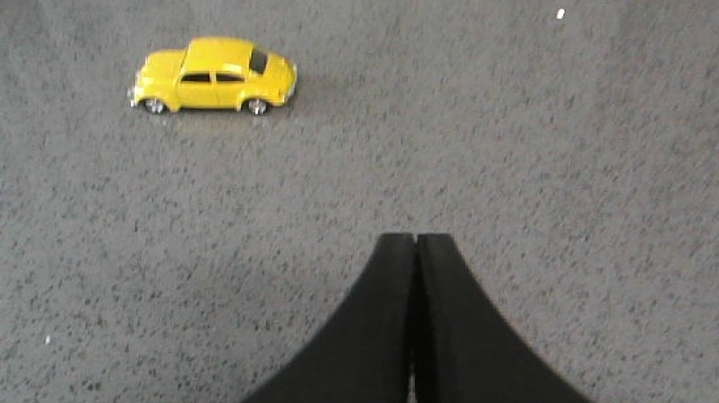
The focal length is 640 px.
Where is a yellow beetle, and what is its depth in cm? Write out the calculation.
Location: (214, 73)
Endpoints: (137, 74), (296, 76)
Size in pixels = √((296 - 137)² + (76 - 74)²) = 159 px
True size ≈ 10.7 cm
Depth = focal length × true size / size in pixels = 640 × 10.7 / 159 = 43.1 cm
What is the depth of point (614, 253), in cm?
37.0
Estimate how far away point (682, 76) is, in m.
0.479
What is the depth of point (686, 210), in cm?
39.3
